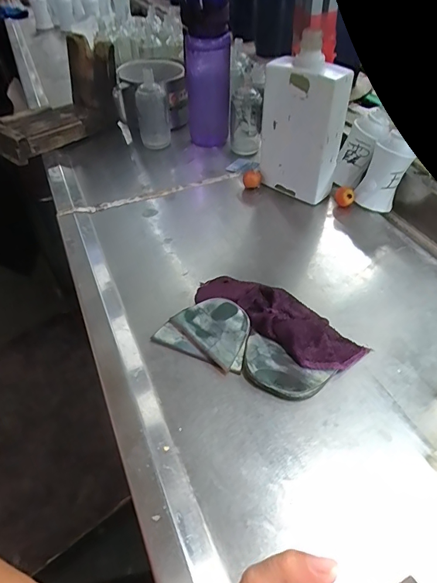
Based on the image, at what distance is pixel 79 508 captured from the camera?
85.4 cm

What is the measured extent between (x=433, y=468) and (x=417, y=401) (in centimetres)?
6.1

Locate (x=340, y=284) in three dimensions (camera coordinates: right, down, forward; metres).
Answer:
(0.144, -0.008, 0.475)

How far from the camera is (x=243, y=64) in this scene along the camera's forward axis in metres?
0.787

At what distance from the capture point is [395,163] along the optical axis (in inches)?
21.45

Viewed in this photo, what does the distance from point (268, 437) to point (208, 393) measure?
0.067 m

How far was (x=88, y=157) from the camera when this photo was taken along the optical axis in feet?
2.443

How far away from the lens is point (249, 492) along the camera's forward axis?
1.016 ft

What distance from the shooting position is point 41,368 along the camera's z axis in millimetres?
1114

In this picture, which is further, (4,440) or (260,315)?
(4,440)

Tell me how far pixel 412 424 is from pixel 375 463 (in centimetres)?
5.3

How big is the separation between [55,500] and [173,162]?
75.0 cm

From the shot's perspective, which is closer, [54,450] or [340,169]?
[340,169]

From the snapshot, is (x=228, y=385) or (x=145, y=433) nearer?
(x=145, y=433)

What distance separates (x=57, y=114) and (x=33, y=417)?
2.340 feet

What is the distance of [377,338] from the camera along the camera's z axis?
1.382 feet

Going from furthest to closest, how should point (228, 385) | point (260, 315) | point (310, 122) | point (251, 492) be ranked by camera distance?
point (310, 122) > point (260, 315) > point (228, 385) > point (251, 492)

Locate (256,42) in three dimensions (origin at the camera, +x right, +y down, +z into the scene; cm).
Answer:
(10.3, -67.6, 109.0)

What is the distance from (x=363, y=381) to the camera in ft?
1.236

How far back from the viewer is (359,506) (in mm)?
302

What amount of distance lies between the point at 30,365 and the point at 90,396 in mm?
221

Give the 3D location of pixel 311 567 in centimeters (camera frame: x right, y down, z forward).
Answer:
(3.9, 11.5, 16.8)

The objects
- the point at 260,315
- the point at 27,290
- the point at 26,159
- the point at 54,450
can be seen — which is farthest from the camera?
the point at 27,290
